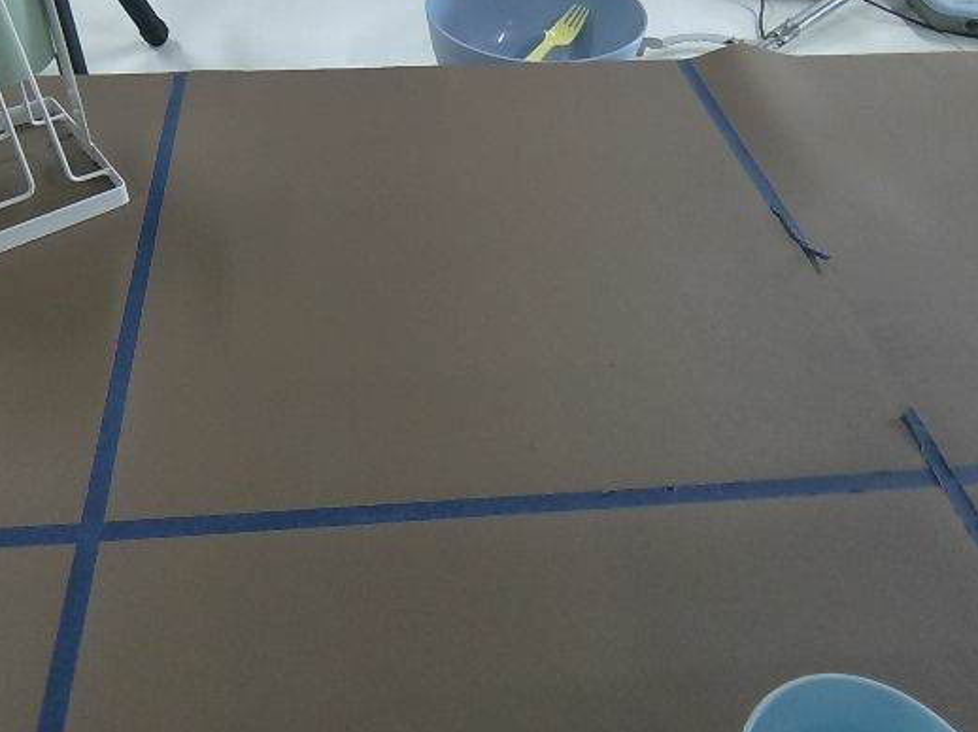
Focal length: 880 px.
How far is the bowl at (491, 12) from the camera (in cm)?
79.0
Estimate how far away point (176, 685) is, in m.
0.342
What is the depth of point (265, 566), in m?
0.380
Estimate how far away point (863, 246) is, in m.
0.545
